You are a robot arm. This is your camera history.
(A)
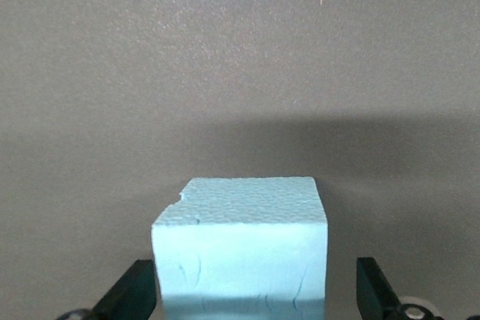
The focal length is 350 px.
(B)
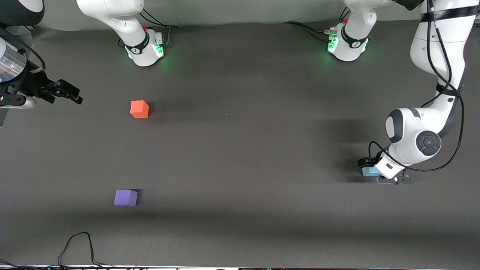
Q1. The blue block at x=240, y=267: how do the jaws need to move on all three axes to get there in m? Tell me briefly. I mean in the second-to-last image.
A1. Shift 0.002 m to the left, 0.030 m up and 0.053 m back.

